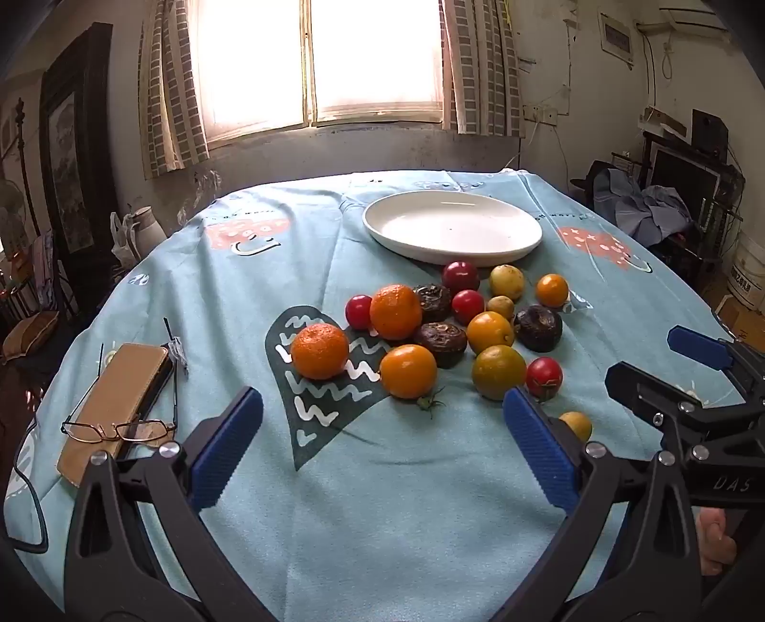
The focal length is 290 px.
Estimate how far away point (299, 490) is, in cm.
14.5
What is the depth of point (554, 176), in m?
1.167
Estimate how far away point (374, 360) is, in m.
0.232
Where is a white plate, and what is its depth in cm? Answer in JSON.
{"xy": [442, 227], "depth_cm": 42.9}
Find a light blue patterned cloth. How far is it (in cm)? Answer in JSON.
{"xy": [412, 515], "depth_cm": 13.1}
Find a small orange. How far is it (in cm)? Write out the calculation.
Pixel: (394, 309)
Edges: (395, 284), (395, 340)
Size in the image = 340 - 284 = 56 px
Actual size ≈ 4.5 cm
Distance from the camera = focal length × actual size / size in the image = 290 × 4.5 / 56 = 23.3 cm
